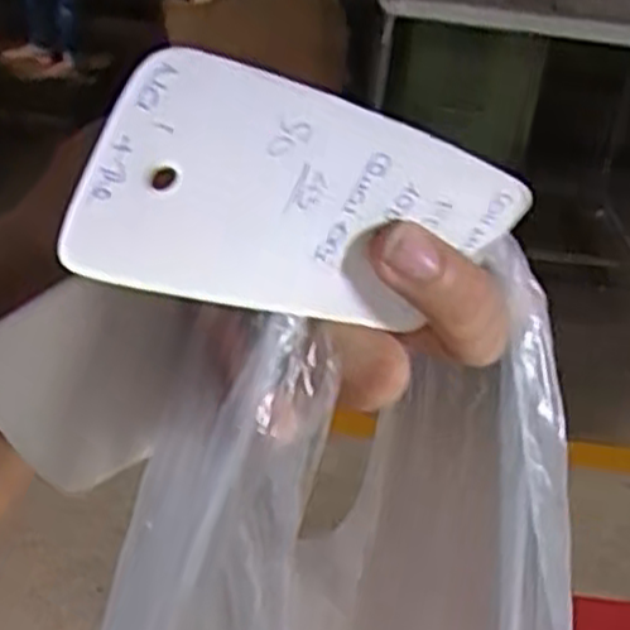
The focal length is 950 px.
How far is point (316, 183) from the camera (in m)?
0.199
